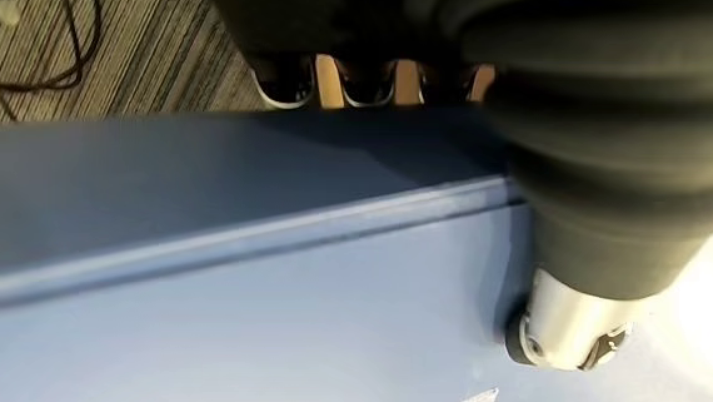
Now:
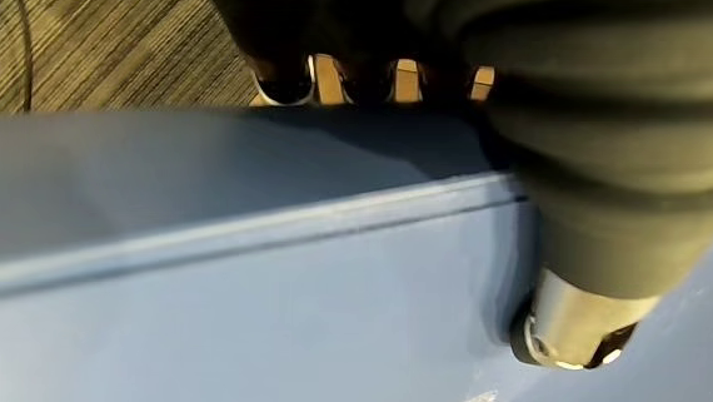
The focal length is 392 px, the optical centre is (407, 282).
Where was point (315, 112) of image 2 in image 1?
on the gripper
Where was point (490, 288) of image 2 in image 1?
moved
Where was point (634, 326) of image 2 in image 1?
on the gripper
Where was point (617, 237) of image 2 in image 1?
on the gripper
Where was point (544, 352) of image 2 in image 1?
on the gripper
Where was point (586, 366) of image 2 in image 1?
on the gripper
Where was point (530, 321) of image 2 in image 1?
on the gripper
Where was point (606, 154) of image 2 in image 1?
on the gripper
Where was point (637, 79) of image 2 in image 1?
on the gripper
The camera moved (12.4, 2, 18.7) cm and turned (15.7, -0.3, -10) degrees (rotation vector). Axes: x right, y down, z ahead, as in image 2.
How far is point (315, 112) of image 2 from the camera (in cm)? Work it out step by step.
Match in image 1: it moves with the camera, so can't triangulate
Depth ≈ 7.7 cm
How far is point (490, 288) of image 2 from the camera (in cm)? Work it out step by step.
Match in image 1: it moved, so can't triangulate
Depth ≈ 8.6 cm
